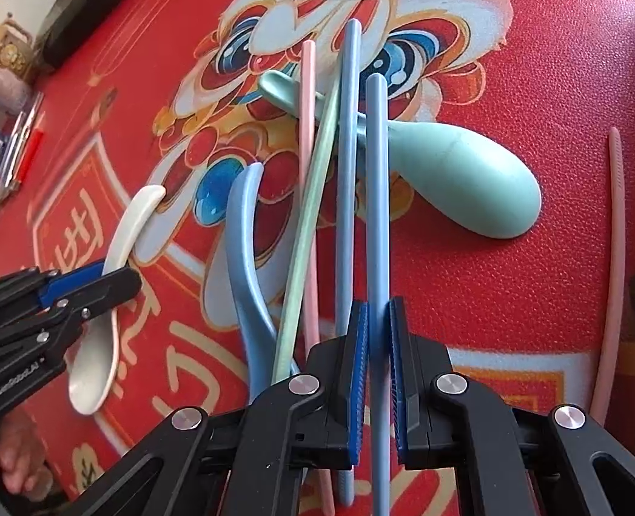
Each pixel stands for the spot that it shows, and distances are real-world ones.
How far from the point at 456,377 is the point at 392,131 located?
0.10m

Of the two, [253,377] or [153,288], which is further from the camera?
[153,288]

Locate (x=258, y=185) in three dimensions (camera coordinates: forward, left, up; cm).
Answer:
(17.0, 2.8, 3.3)

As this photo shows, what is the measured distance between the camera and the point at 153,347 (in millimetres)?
191

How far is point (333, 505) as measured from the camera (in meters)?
0.13

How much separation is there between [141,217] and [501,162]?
190mm

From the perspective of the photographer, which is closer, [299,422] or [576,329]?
[299,422]

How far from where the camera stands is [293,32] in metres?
0.20

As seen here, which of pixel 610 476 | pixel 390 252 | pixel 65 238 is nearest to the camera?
pixel 610 476

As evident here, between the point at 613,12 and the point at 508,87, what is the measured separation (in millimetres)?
90

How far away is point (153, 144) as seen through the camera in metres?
0.23

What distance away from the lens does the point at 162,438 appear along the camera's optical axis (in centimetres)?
6.8

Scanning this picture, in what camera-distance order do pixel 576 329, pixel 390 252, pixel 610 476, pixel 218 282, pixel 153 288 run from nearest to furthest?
1. pixel 610 476
2. pixel 576 329
3. pixel 390 252
4. pixel 218 282
5. pixel 153 288

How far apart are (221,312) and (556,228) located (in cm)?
15.1

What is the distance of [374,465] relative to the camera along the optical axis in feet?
0.39

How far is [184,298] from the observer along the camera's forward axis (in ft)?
0.62

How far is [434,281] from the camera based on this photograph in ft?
0.45

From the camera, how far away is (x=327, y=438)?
7.0cm

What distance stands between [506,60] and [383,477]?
186 millimetres

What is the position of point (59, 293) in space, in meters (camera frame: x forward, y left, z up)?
(0.176, 0.148, -0.023)

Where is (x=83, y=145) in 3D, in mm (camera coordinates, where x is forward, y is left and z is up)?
(290, 223, 97)

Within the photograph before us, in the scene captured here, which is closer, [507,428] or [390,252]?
[507,428]

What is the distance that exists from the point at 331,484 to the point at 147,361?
0.395ft
